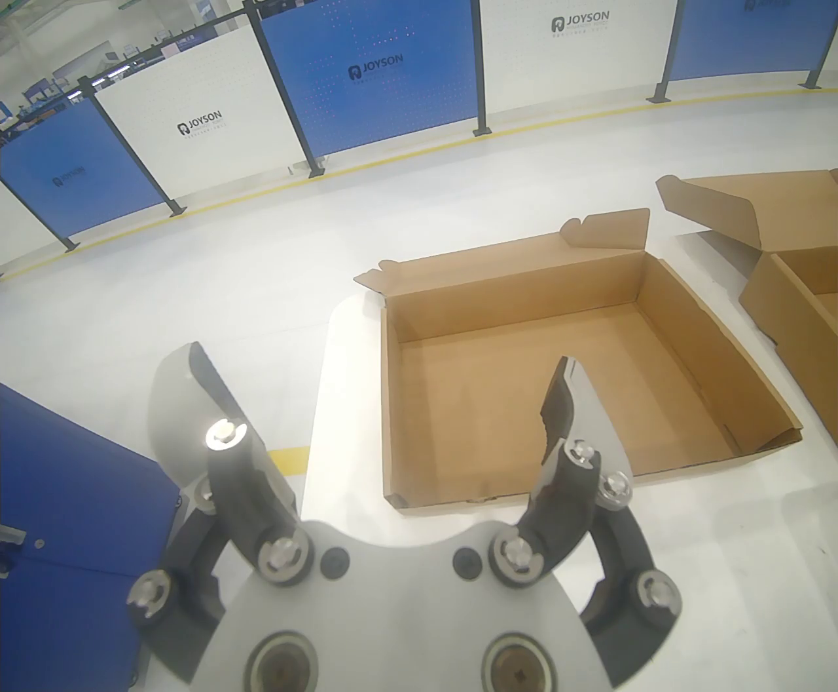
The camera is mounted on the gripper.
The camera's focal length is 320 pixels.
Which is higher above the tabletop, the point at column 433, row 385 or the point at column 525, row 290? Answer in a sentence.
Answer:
It's the point at column 525, row 290.
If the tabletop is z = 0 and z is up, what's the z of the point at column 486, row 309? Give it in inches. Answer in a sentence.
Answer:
It's 1.1in up.
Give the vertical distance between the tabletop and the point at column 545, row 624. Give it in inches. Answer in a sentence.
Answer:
Its height is 9.6in.
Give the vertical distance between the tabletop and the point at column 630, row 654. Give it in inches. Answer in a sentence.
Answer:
Its height is 9.2in.
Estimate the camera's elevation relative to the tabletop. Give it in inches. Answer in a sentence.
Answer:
It's 12.5in up.
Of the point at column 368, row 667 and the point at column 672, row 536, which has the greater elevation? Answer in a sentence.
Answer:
The point at column 368, row 667 is higher.
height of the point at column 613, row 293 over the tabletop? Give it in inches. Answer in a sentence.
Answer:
Its height is 0.9in.
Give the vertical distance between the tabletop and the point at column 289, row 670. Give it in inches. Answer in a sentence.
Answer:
It's 9.9in up.
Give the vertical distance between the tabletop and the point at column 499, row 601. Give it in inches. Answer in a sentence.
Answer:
It's 9.6in up.
